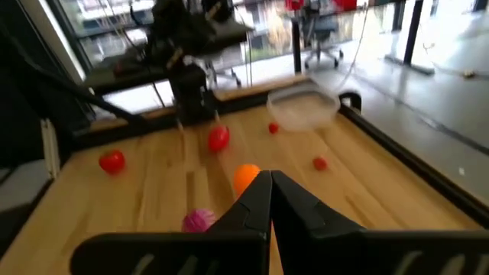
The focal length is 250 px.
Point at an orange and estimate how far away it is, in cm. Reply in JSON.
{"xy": [247, 172], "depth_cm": 44.5}
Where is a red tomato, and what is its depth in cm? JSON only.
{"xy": [111, 160], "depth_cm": 55.4}
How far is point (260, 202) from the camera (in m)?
0.07
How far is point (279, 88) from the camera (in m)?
0.80
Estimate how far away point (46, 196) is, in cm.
53.9
